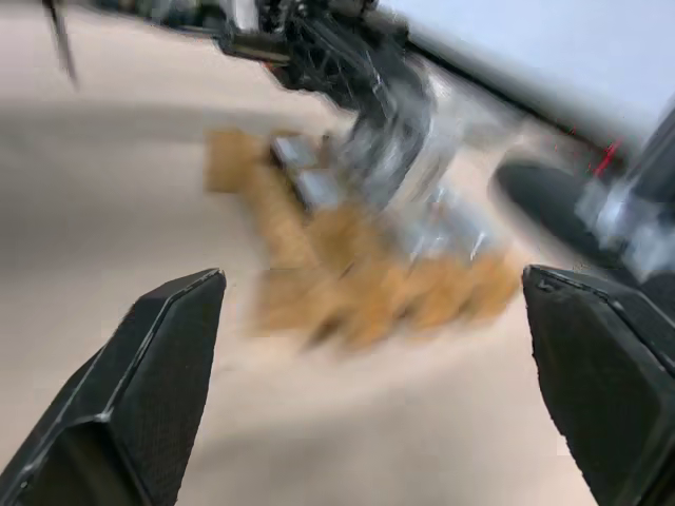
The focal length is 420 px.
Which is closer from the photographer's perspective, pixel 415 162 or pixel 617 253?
pixel 415 162

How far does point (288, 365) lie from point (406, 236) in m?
0.10

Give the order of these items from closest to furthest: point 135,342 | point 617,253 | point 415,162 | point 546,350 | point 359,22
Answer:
point 135,342, point 546,350, point 415,162, point 359,22, point 617,253

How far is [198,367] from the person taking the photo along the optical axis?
0.08 m

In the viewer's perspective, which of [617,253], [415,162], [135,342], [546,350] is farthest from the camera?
[617,253]

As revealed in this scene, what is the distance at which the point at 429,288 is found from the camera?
0.739 ft

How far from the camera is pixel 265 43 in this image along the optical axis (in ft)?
0.68

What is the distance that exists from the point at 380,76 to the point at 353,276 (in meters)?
0.10

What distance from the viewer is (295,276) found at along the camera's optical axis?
0.657 feet

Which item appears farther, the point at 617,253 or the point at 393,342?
the point at 617,253

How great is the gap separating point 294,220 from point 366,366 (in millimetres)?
90

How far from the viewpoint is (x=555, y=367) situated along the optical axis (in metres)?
0.08

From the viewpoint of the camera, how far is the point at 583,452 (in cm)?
7.3

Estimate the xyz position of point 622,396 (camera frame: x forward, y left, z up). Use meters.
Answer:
(0.063, -0.045, -0.023)

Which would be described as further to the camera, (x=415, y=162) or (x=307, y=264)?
(x=307, y=264)

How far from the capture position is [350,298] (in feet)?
0.66

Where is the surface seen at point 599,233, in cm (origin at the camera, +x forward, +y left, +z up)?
(34.3, -22.3, 1.3)

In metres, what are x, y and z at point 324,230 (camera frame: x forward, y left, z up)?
(0.242, 0.005, 0.011)

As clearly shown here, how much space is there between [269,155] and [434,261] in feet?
0.44

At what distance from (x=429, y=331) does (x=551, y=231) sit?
0.18 metres

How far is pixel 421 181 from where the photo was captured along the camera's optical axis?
17.3cm

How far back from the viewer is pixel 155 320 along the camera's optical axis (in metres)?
0.07
